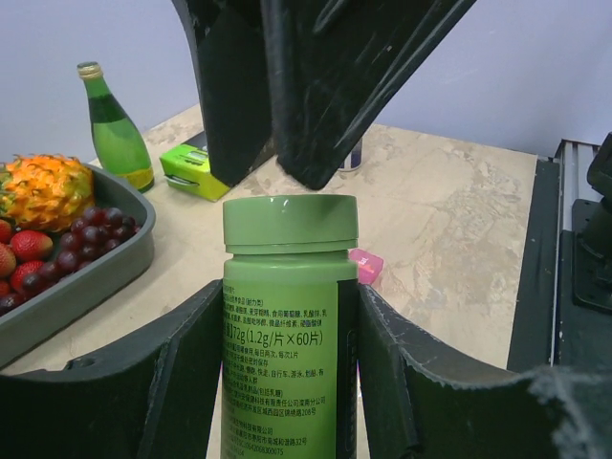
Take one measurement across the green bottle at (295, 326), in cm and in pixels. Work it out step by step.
Real span ~ 4.4 cm
Endpoints: (222, 325), (355, 327)
Span in the image = sqrt((355 - 222)**2 + (327 - 325)**2) = 133 px
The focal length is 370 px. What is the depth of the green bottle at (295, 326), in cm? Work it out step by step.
Depth = focal length * real span / span in the image = 370 * 4.4 / 133 = 12.2 cm
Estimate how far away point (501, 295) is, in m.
0.405
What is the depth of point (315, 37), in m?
0.085
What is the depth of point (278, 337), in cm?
11.2
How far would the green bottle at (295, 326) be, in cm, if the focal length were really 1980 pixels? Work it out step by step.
Depth = focal length * real span / span in the image = 1980 * 4.4 / 133 = 65.5 cm
